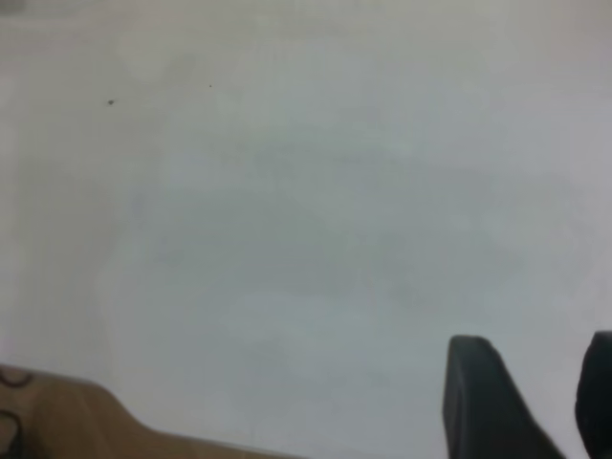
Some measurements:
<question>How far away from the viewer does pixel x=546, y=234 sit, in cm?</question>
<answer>47 cm</answer>
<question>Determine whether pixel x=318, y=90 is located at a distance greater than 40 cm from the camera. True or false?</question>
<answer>true</answer>
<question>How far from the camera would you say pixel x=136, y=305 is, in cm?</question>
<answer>44 cm</answer>
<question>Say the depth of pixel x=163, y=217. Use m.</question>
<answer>0.47 m</answer>
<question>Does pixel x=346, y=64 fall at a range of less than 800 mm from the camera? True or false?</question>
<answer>true</answer>
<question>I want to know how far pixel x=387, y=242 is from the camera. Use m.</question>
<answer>0.46 m</answer>
